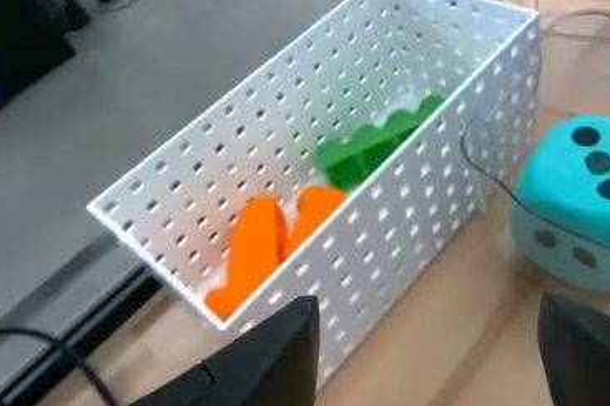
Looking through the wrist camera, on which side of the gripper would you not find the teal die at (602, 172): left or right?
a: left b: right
a
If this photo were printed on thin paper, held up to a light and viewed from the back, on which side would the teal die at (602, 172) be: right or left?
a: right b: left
b
